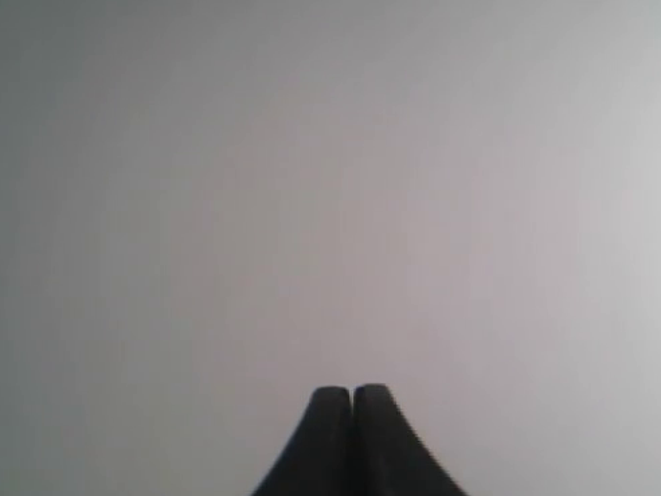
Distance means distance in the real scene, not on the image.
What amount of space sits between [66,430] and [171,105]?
0.36 metres

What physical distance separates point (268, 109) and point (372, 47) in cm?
12.9

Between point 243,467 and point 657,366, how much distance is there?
0.42 meters

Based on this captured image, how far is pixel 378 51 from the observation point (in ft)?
2.30

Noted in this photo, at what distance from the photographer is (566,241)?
0.67 meters

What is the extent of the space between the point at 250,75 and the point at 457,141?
0.23 m

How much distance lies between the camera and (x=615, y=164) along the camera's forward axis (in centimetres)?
67.2

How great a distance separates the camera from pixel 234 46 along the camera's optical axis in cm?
71.8

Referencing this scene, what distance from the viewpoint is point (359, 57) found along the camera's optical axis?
0.70 m

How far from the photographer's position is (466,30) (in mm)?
696

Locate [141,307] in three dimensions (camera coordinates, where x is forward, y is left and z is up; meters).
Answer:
(0.704, 0.199, -0.063)

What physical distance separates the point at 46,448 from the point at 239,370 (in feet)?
0.72

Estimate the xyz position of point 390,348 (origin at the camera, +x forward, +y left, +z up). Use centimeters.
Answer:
(67.5, -6.1, -10.3)

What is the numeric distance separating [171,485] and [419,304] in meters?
0.32

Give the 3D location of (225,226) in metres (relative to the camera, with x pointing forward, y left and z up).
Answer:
(0.702, 0.111, 0.023)

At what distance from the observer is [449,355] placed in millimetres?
670

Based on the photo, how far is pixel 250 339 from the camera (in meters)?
0.69

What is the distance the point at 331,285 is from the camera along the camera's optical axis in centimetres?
68.6
